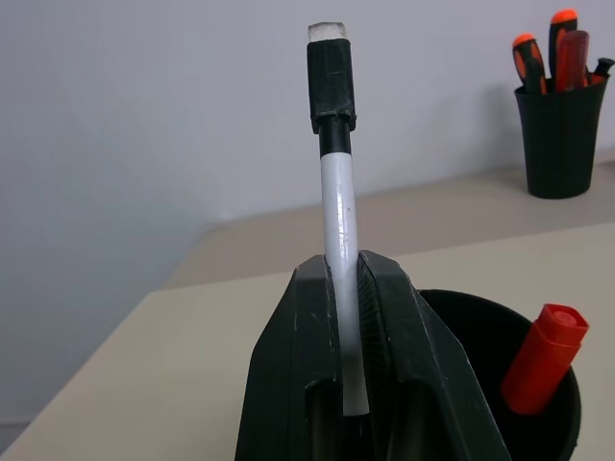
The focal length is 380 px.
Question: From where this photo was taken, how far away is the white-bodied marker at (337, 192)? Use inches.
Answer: 4.0 inches

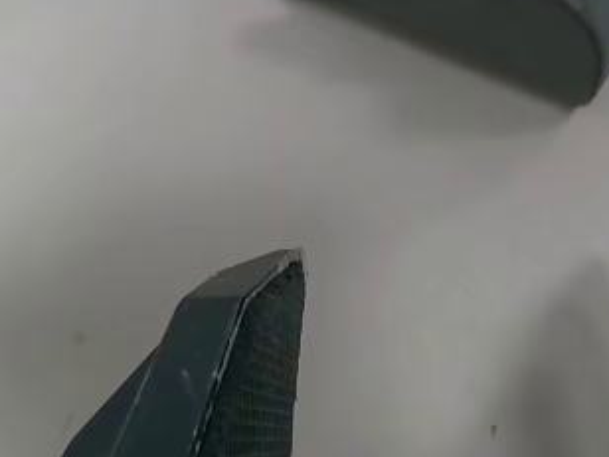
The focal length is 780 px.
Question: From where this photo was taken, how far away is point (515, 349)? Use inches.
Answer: 4.5 inches

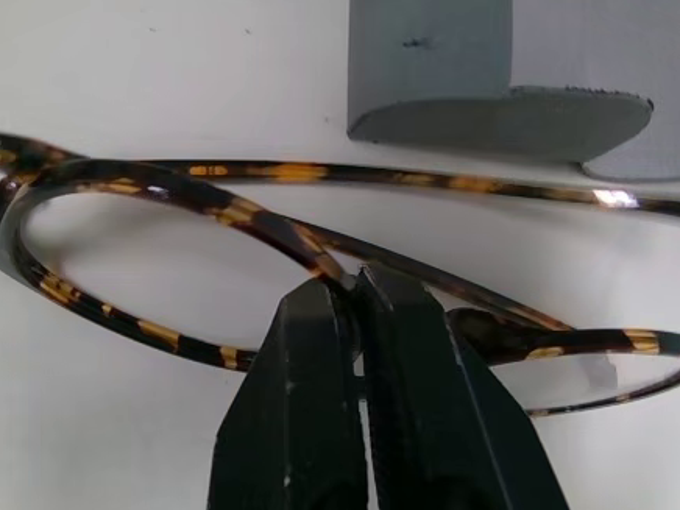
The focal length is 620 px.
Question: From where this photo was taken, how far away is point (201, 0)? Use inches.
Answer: 4.4 inches

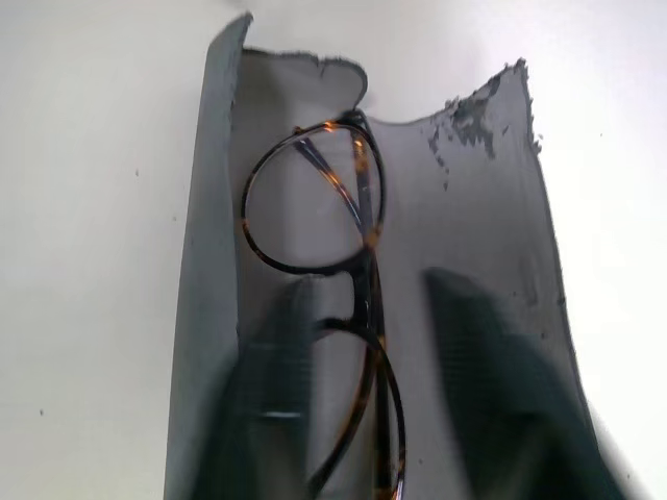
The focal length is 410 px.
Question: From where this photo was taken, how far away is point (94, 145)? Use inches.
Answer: 5.2 inches

